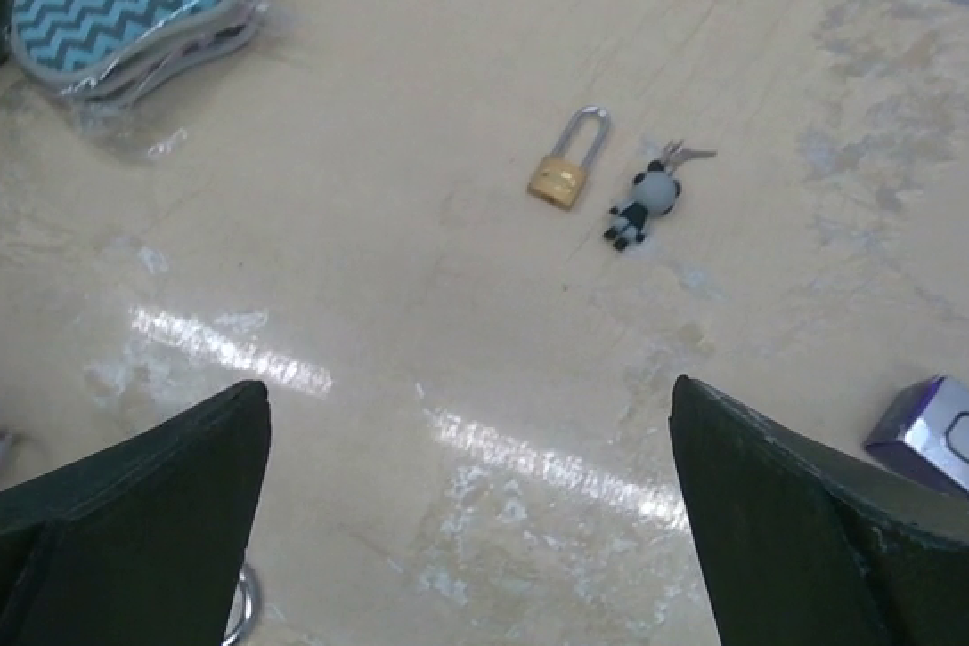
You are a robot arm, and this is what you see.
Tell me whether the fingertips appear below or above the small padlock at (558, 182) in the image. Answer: The fingertips appear below the small padlock at (558, 182) in the image.
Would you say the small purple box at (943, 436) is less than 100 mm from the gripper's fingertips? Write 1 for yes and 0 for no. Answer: 0
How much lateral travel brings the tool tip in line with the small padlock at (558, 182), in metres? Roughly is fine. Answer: From here, 0.05 m to the right.
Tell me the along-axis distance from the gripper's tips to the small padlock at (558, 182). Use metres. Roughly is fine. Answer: The small padlock at (558, 182) is 0.26 m ahead.
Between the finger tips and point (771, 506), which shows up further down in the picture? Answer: In the picture, point (771, 506) appears further down.
